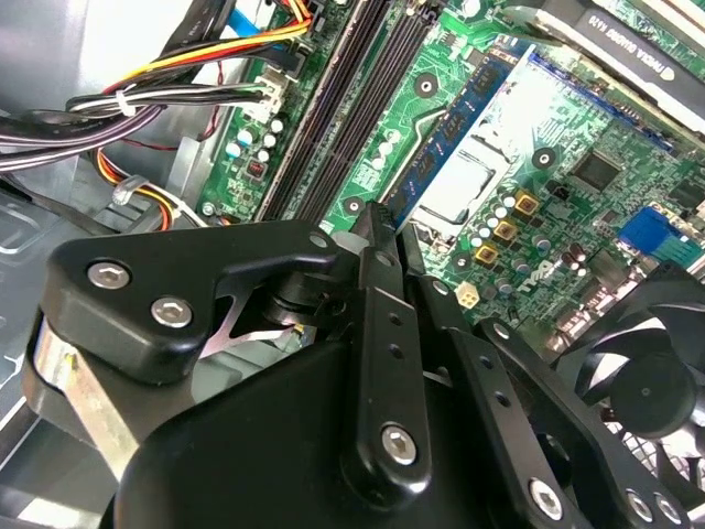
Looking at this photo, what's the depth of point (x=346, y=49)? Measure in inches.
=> I'd estimate 8.0 inches.
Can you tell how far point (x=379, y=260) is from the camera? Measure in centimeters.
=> That's 12.5 centimeters.
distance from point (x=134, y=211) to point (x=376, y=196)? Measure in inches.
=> My estimate is 5.8 inches.
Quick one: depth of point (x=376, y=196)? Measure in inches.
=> Close to 9.8 inches.
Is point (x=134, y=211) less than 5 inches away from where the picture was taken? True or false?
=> False
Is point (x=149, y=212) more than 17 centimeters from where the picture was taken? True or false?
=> True
